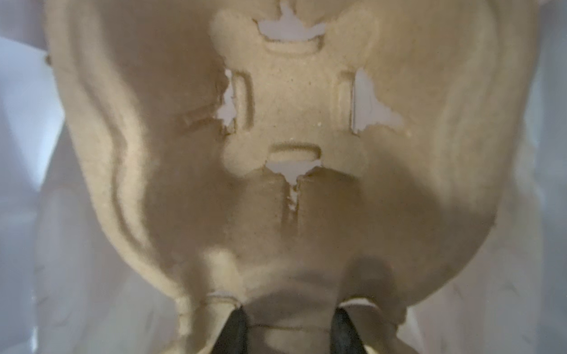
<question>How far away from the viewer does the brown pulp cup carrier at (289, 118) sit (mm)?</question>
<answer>107 mm.</answer>
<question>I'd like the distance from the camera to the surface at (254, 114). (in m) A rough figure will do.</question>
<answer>0.11 m.</answer>
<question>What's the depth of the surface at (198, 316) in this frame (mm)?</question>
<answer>100 mm.</answer>
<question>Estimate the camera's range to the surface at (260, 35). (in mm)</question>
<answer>97 mm.</answer>
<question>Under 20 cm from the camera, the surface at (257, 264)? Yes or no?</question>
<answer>Yes.</answer>
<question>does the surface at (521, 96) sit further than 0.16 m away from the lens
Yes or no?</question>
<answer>No.</answer>
